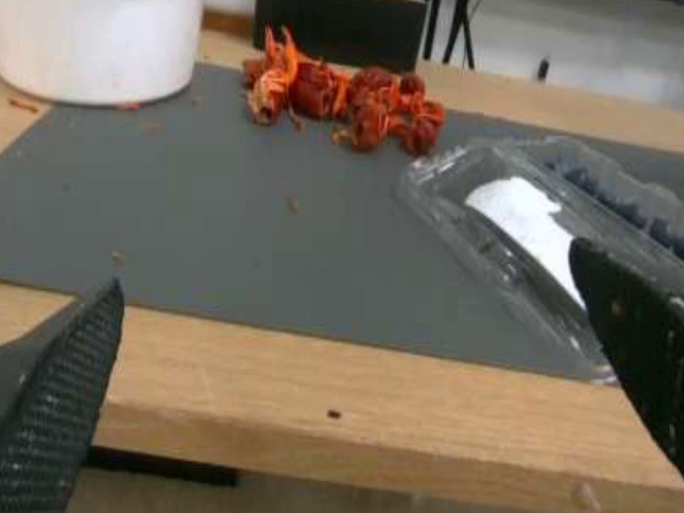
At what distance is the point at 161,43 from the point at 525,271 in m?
0.334

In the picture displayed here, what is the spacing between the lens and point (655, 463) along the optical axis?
26.9 cm

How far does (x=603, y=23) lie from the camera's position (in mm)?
2913

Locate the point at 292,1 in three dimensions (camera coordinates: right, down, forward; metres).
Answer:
(-0.065, -0.248, 0.689)

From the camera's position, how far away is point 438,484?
0.251 m

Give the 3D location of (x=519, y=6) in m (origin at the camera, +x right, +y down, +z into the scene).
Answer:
(0.912, -0.970, 2.822)

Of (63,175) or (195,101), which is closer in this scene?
(63,175)

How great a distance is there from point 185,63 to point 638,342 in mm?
482

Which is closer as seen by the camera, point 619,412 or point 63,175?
point 619,412

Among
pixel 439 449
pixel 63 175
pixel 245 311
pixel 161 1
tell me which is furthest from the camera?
pixel 161 1

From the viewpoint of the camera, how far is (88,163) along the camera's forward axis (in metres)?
0.381

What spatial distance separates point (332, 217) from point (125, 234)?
14.2 cm

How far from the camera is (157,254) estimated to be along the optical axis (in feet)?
1.027

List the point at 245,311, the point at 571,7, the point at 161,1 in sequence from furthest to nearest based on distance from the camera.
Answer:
the point at 571,7
the point at 161,1
the point at 245,311

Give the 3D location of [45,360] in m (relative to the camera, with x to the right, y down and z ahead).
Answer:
(-0.047, 0.013, 0.083)

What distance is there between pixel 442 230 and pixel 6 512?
352 millimetres

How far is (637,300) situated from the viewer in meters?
0.102

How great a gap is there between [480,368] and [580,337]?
7.9 cm

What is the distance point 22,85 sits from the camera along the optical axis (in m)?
0.443

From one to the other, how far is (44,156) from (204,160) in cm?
11.6

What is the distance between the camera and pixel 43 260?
287mm

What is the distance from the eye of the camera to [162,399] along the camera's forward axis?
234 millimetres
